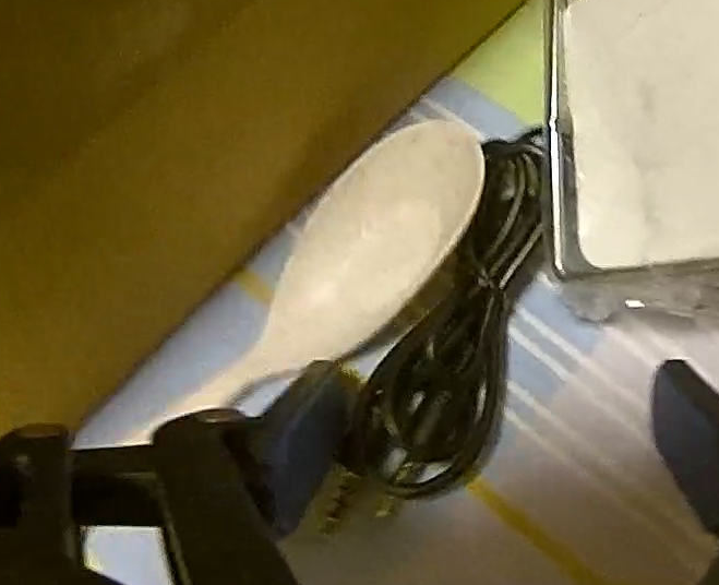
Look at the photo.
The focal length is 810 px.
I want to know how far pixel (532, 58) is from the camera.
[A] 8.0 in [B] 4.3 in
A
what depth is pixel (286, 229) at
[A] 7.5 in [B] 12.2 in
A
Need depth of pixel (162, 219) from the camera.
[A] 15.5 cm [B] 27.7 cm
A
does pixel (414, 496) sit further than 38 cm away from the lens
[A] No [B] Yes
A
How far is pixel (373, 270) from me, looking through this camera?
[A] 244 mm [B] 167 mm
B
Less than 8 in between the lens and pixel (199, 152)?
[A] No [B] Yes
B
